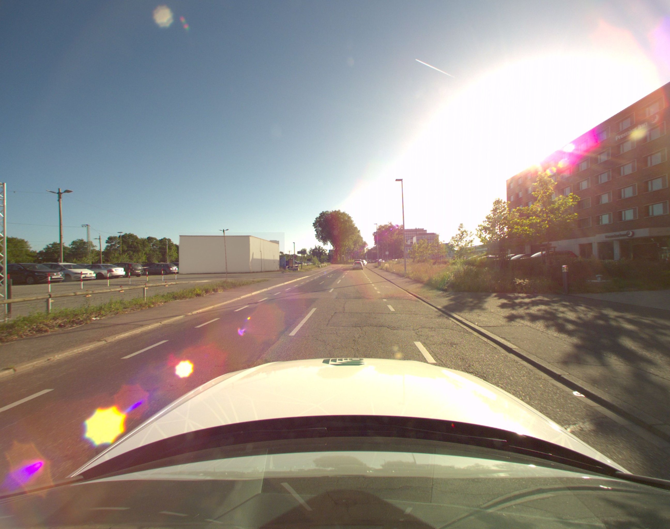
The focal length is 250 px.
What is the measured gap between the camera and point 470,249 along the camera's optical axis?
31.2 metres

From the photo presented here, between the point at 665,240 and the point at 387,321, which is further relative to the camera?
the point at 665,240

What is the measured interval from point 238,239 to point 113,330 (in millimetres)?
18954

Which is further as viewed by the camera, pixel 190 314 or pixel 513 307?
pixel 190 314

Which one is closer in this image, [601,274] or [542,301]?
[542,301]

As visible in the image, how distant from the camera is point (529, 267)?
588 inches

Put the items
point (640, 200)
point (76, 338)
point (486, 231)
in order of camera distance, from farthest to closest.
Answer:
point (640, 200), point (486, 231), point (76, 338)

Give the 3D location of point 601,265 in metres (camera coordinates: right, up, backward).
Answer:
(13.93, -0.12, -13.36)

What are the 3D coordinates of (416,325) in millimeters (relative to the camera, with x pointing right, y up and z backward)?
(1809, -1458, -5914)

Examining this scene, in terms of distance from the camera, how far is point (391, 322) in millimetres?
6014

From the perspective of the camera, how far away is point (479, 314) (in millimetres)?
6699

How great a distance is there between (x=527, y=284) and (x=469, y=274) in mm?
3251

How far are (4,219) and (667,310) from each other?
16.7 m

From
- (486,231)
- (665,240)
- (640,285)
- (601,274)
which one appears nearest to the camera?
(640,285)

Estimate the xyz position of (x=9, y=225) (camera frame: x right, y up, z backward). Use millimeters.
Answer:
(-8475, 947, -6441)

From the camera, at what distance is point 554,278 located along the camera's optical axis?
11546 mm

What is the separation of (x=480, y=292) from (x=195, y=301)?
11743mm

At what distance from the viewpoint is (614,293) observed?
880 cm

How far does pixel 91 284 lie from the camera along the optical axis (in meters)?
16.8

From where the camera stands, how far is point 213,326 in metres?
6.10

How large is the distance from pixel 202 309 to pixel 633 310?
1254 cm

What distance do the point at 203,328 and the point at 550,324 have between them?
7898 millimetres

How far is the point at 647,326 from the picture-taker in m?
5.01
